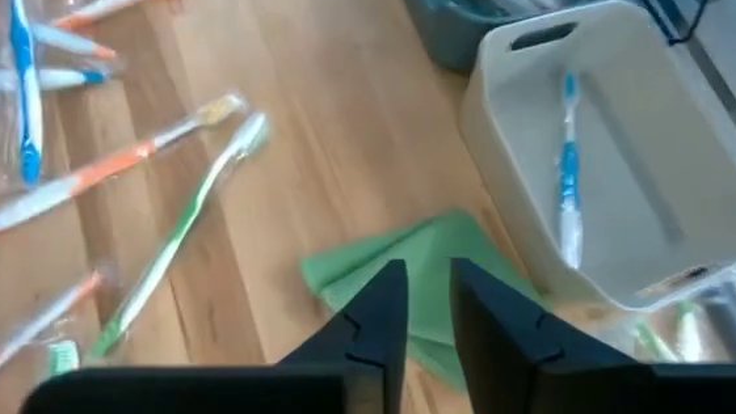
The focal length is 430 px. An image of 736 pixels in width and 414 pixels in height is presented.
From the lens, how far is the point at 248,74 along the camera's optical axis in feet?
1.09

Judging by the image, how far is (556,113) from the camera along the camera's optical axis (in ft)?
1.13

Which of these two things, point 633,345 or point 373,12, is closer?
point 633,345

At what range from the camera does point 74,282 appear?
27.4cm

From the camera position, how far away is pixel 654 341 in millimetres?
287

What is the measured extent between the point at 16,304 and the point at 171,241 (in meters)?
0.09

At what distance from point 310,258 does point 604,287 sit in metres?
0.21

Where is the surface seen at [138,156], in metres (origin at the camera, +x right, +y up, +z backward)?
(-0.158, 0.035, -0.300)

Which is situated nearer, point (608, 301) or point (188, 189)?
point (608, 301)

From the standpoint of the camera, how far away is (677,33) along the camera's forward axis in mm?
1489

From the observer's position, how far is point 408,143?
32.9 centimetres

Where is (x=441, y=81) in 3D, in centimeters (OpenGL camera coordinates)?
(6.1, 10.4, -34.8)

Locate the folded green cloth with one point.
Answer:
(412, 273)

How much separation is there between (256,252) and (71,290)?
0.11 metres

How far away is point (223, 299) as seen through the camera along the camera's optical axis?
0.28 metres

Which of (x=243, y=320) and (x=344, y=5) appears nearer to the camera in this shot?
(x=243, y=320)

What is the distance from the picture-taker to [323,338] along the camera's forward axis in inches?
2.56

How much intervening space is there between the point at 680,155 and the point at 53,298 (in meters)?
0.43
